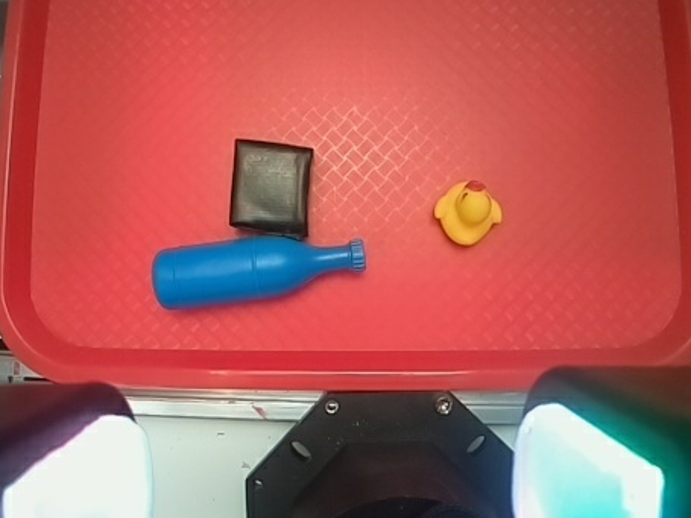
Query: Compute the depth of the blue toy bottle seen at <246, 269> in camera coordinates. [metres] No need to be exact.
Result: I'd estimate 0.26 metres.
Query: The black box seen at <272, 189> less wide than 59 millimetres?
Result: Yes.
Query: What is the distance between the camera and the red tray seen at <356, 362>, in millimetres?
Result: It's roughly 272 millimetres from the lens.
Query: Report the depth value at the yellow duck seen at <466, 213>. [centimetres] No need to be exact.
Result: Close to 27 centimetres.
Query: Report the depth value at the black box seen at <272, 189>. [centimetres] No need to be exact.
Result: It's roughly 27 centimetres from the lens.
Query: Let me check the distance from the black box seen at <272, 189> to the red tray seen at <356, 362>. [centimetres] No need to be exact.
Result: I'd say 10 centimetres.
